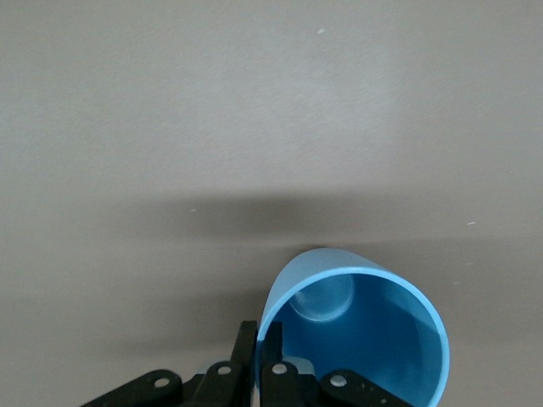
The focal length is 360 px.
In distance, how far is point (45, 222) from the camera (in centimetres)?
25.2

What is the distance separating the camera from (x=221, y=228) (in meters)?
0.251

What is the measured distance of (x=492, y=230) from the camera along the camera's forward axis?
24.8 centimetres

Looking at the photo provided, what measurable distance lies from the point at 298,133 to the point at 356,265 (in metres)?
0.124

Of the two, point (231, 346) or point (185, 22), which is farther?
point (231, 346)

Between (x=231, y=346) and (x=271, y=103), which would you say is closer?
(x=271, y=103)

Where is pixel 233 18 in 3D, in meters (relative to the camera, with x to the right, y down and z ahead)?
(-0.024, -0.119, 0.230)

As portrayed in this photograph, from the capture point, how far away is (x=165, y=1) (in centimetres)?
23.0

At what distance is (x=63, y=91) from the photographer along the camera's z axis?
0.239 metres

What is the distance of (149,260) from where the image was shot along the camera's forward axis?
0.255m

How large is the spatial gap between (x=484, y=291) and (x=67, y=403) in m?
0.328

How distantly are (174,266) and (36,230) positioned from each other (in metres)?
0.100

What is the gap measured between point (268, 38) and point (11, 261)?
0.780 feet

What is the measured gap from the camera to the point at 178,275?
0.256m

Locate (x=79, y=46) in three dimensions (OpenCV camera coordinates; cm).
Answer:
(-12.5, -10.2, 23.5)

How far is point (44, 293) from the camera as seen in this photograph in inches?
10.23

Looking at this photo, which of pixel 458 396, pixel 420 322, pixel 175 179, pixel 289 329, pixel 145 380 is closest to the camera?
pixel 145 380

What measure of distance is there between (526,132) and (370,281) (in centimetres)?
15.2

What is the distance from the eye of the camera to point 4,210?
0.251 meters

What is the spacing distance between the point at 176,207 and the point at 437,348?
0.595 feet

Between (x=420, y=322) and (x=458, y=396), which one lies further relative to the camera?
(x=458, y=396)

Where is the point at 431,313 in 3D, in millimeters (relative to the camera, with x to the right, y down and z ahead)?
(62, 42, 133)

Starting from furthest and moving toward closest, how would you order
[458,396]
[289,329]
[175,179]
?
1. [458,396]
2. [175,179]
3. [289,329]
